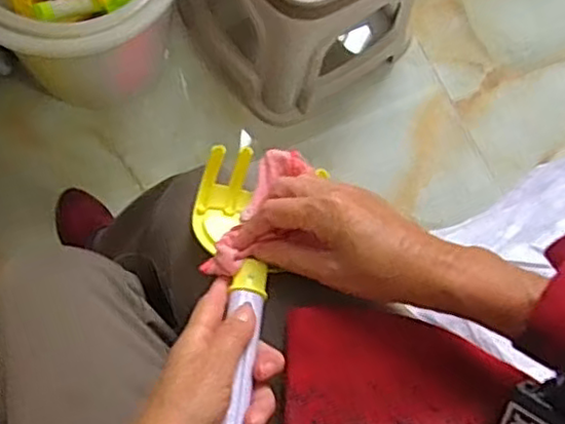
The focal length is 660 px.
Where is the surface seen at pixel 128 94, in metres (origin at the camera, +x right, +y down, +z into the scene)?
(-0.237, -0.177, 1.008)

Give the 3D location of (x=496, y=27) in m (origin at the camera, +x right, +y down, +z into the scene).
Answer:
(0.352, -0.305, 1.166)

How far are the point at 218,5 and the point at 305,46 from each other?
170 millimetres

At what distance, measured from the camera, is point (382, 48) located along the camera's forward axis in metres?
1.072

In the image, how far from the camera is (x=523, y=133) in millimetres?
1085

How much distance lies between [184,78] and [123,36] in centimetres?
19.7

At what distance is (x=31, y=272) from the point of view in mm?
438

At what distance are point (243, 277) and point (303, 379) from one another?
0.241 ft

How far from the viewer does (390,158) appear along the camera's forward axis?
1069 mm

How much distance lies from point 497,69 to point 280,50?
1.298ft

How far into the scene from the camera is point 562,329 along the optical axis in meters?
0.341

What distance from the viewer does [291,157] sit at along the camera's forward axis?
0.448m

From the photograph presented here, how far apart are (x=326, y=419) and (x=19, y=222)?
758 millimetres

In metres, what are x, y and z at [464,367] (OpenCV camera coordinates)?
(0.107, 0.093, 0.400)

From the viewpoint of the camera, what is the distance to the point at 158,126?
40.41 inches

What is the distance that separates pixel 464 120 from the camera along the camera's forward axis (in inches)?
42.40

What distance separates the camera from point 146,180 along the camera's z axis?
1.032m

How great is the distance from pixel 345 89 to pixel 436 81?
140 mm
